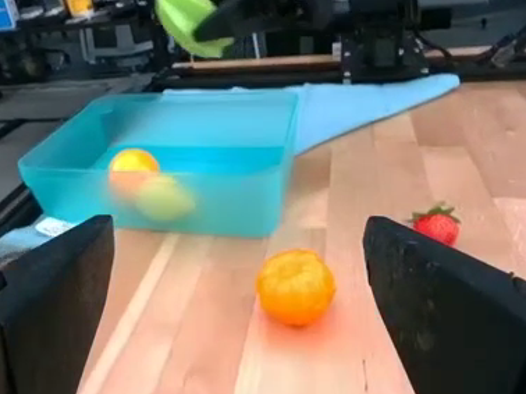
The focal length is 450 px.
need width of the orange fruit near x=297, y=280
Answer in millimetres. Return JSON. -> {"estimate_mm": 50}
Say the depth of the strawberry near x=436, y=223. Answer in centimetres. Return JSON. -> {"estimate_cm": 33.2}
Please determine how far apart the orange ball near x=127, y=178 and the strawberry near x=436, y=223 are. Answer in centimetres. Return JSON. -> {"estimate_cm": 24.6}
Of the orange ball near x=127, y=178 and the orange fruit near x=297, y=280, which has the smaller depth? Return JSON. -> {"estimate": "orange fruit"}
